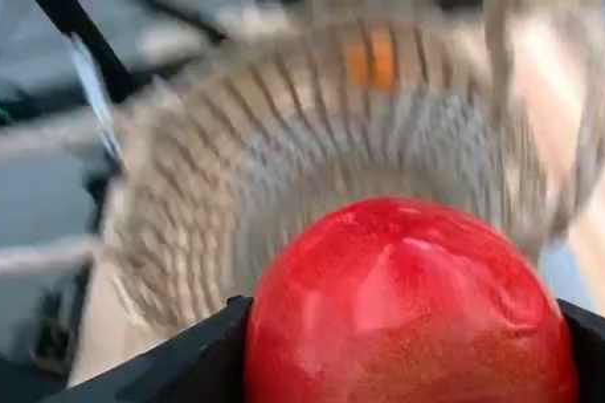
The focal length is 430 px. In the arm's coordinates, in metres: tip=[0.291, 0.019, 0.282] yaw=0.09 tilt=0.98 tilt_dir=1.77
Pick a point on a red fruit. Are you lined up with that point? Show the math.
Red fruit: at (408, 346)
Where the gripper would land if it went straight down: (406, 314)
Offset right in the picture ≈ 0.001 m
Offset up in the picture ≈ -0.019 m
Picture right, in the arm's axes = (cos(yaw), sin(yaw)) = (cos(0.09), sin(0.09)) = (0.996, 0.090)
Picture up, in the arm's axes = (-sin(yaw), cos(yaw)) = (-0.090, 0.996)
Move = offset right × picture right + offset up × picture up = 0.001 × (0.996, 0.090) + (-0.019) × (-0.090, 0.996) = (0.003, -0.019) m
New position = tip + move = (0.291, 0.019) + (0.003, -0.019) = (0.294, 0.000) m
Distance to move = √(0.003² + (-0.019)²) = 0.019 m
Lined up (within 0.02 m)? 0.019 < 0.02, so yes
